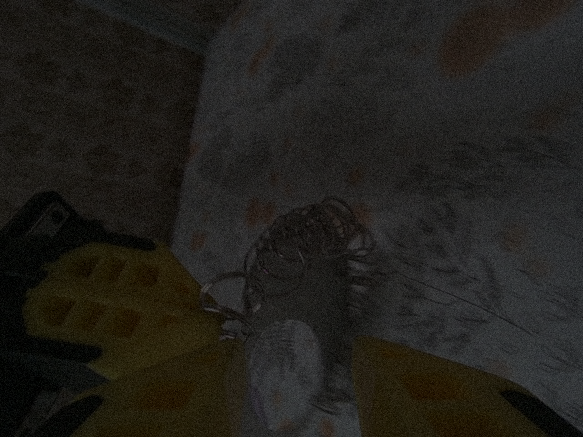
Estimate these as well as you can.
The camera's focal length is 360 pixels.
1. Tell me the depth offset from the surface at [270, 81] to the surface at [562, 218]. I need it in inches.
-12.0 inches
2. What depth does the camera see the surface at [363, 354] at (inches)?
3.1 inches
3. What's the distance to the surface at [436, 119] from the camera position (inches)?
9.3 inches
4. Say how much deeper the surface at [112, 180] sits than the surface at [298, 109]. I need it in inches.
13.3 inches
